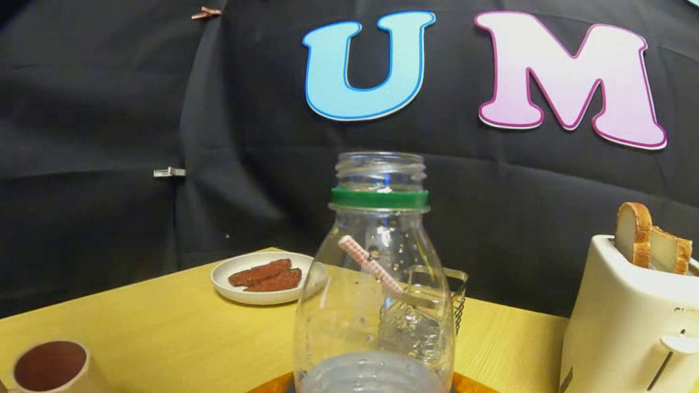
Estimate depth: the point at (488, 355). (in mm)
I'd say 298mm.

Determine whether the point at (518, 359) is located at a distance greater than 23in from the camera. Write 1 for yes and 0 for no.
0

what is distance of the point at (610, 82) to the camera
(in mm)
Roughly 360mm from the viewpoint.

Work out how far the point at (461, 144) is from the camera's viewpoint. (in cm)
Looks like 51.0cm.

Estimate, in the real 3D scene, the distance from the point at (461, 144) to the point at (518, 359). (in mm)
About 390mm.

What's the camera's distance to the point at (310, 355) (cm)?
About 9.0cm.

